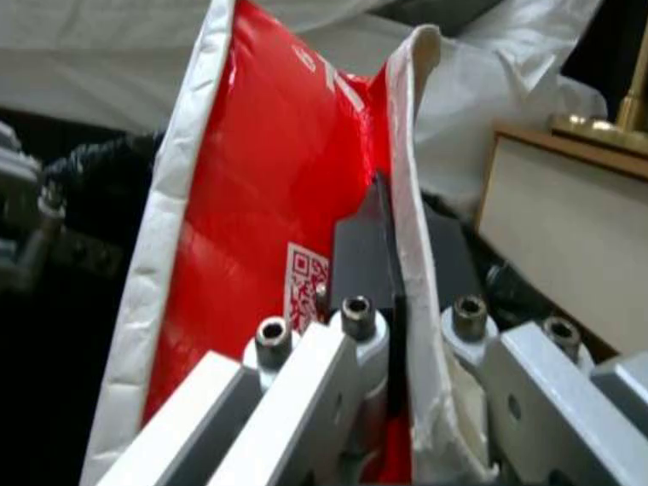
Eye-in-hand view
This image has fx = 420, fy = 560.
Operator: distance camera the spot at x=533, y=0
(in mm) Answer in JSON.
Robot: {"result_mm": 735}
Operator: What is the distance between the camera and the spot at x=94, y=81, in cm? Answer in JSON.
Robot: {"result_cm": 57}
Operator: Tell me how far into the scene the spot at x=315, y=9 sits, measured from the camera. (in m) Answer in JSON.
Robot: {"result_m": 0.60}
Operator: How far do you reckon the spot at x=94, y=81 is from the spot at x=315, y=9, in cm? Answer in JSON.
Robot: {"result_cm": 31}
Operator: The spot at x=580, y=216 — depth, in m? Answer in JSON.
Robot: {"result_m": 0.49}
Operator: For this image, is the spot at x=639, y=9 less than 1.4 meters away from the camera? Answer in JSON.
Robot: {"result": true}
